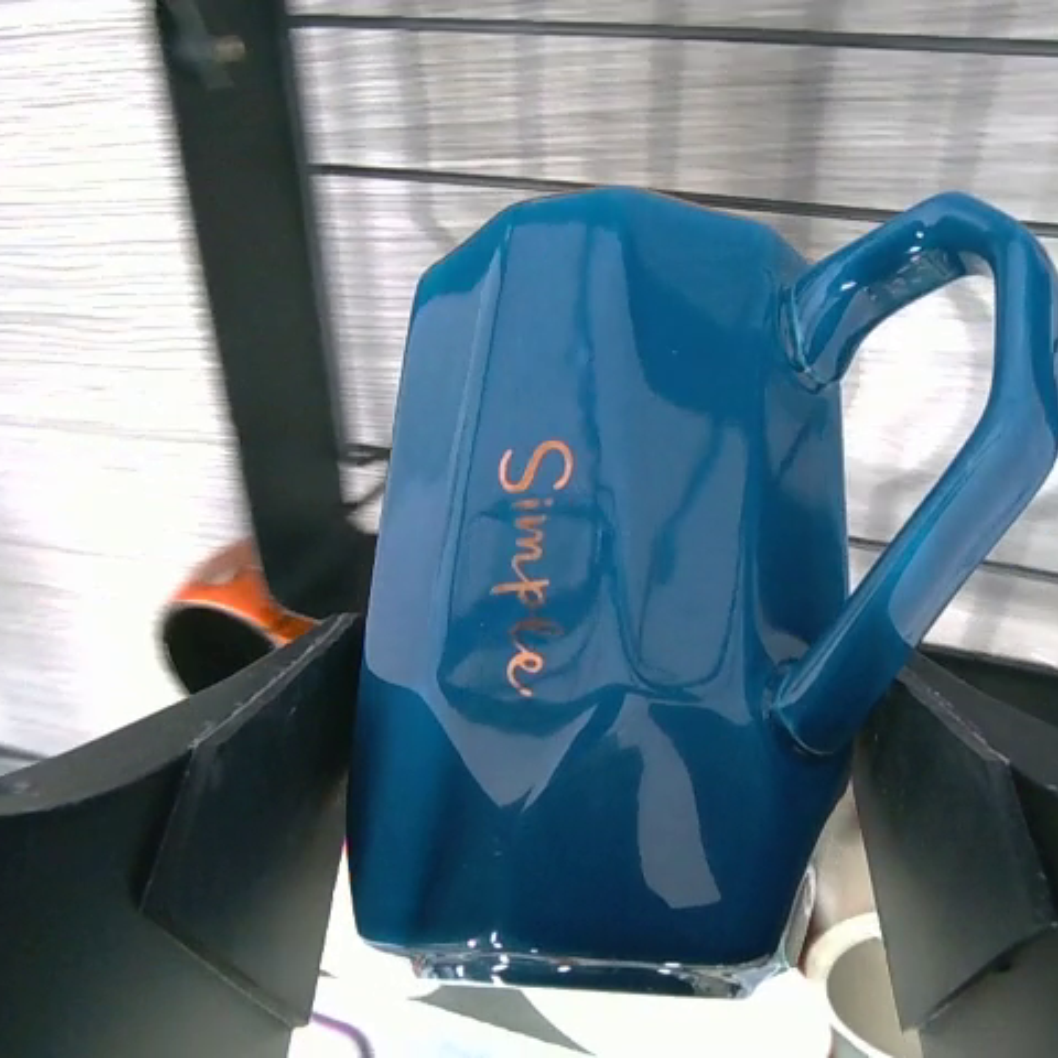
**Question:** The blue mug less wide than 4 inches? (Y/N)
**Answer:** Y

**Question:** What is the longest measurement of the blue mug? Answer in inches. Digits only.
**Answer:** 4.0

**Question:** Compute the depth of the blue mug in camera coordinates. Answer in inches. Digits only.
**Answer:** 4.1

